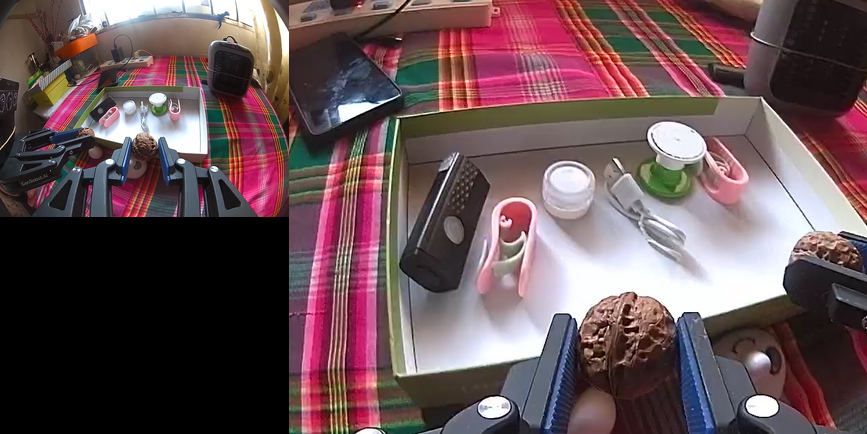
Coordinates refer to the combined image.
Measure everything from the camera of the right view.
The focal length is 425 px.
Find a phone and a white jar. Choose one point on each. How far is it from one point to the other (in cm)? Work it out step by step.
Phone: pixel (340, 88), depth ≈ 25.2 cm
White jar: pixel (567, 190), depth ≈ 21.2 cm
Offset across the image ≈ 19.9 cm
Depth offset = 25.2 - 21.2 = 4.0 cm
Straight-line distance = sqrt(offset across the image^2 + depth offset^2) = sqrt(19.9^2 + 4.0^2) = 20.3 cm
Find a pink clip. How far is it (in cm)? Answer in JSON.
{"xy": [507, 253], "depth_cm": 19.1}
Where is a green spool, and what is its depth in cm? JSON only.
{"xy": [672, 164], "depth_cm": 23.6}
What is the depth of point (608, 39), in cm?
38.7
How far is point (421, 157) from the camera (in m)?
0.225
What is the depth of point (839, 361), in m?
0.195
